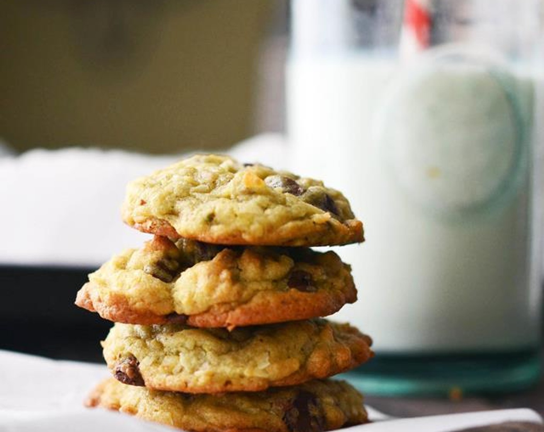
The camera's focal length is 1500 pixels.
Quick check: how far is the milk @ (426, 196) from the cookie @ (217, 284) (inches)? Roughly is fine. 6 inches
Quick check: how far is the chocolate chip @ (284, 184) from the top cookie @ (238, 205) (inches)? Roughly is fine. 1 inch
Can you estimate how wide the milk @ (426, 196) actually is (inches)? Roughly is fine. 3 inches
Let me know the length of the milk @ (426, 196). (in inches) Roughly is fine. 4 inches
